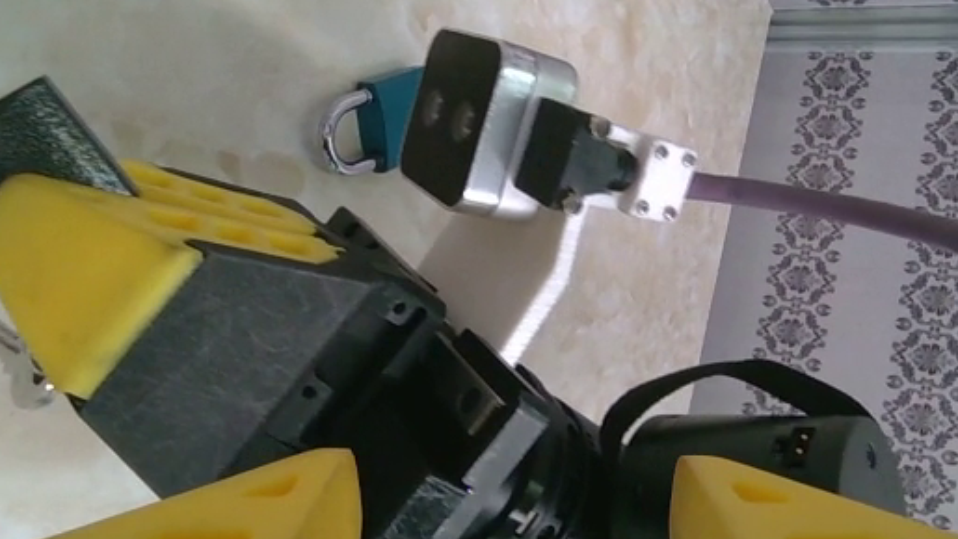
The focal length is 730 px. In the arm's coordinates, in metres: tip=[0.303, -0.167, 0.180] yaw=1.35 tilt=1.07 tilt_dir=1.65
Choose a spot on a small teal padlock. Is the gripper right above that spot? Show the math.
Small teal padlock: at (384, 101)
Spot straight below the gripper: (164, 377)
Gap right in the picture ≈ 0.152 m
Gap up in the picture ≈ 0.044 m
Picture right, in the arm's axes = (cos(yaw), sin(yaw)) = (cos(1.35), sin(1.35)) = (0.219, 0.976)
Picture up, in the arm's axes = (-sin(yaw), cos(yaw)) = (-0.976, 0.219)
Move = gap right × picture right + gap up × picture up = 0.152 × (0.219, 0.976) + 0.044 × (-0.976, 0.219) = (-0.010, 0.158) m
Target = tip + move = (0.303, -0.167) + (-0.010, 0.158) = (0.293, -0.009) m
Length of the move = √((-0.010)² + 0.158²) = 0.158 m
Lined up (within 0.02 m)? 0.158 ≥ 0.02, so no
